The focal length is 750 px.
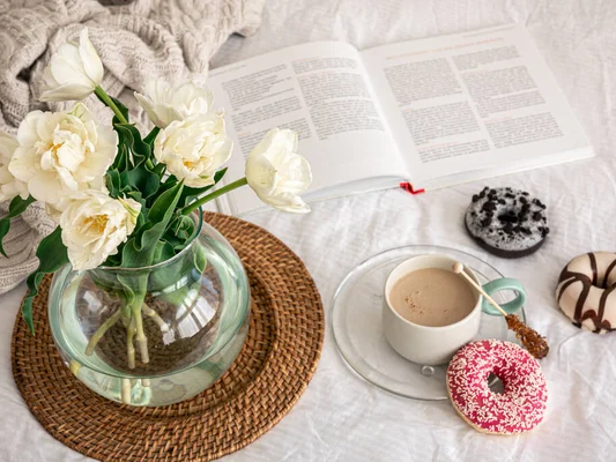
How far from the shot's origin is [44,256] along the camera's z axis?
0.58 metres

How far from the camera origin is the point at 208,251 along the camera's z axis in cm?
71

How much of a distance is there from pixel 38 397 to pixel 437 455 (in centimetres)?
40

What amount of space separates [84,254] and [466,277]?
0.41 metres

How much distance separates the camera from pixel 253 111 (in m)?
1.05

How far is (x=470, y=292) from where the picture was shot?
0.76 metres

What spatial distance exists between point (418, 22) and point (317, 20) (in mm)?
162

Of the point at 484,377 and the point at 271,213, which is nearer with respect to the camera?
the point at 484,377

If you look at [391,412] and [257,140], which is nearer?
[391,412]

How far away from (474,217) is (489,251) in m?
0.04

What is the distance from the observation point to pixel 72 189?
475 millimetres

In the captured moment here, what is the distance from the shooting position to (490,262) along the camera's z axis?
0.88 metres

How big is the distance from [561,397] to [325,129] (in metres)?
0.46

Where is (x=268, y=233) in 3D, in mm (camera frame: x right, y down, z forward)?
(-48, 4, 916)

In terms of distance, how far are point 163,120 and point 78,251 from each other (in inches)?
4.7

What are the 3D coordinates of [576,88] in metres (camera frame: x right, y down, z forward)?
(0.39, -0.21, 1.09)

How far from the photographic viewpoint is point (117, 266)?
59 cm

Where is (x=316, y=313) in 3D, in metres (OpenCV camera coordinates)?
(0.01, 0.09, 0.83)

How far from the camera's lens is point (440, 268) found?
785mm

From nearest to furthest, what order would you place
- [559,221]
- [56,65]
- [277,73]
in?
1. [56,65]
2. [559,221]
3. [277,73]

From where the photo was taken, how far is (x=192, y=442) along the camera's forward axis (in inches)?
28.7

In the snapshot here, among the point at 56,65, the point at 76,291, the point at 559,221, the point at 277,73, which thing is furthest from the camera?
the point at 277,73

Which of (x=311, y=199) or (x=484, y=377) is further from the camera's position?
(x=311, y=199)
